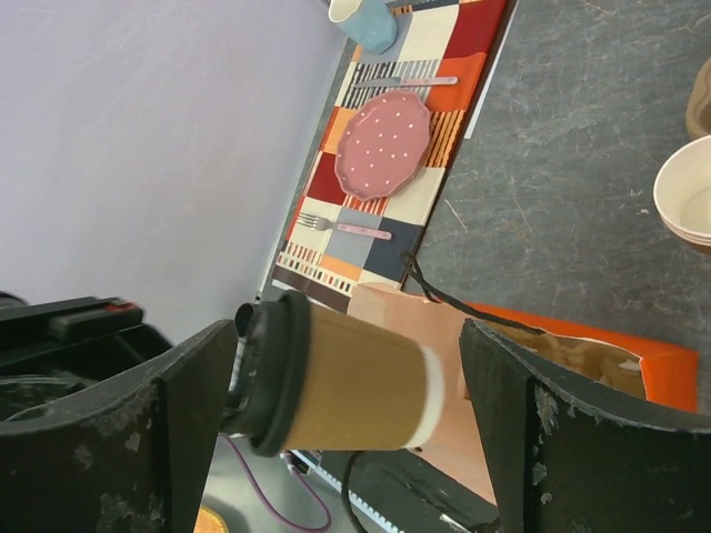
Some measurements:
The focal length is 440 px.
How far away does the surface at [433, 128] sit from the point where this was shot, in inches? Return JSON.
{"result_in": 26.9}

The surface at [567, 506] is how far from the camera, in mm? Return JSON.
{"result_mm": 77}

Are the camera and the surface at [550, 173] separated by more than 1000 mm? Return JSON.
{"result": false}

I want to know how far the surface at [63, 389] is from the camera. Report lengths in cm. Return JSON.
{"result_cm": 19.0}

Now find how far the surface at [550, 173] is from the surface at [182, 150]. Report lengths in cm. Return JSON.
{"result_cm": 61.0}

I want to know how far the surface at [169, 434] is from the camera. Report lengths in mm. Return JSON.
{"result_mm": 95}

